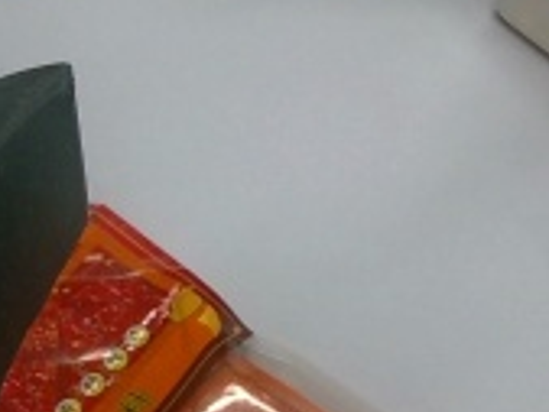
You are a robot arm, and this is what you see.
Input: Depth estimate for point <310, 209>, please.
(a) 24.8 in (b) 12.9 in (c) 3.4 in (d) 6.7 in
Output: (b) 12.9 in
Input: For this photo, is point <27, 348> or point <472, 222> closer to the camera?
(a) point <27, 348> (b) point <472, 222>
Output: (a) point <27, 348>
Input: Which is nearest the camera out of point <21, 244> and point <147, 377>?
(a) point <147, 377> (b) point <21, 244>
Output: (b) point <21, 244>
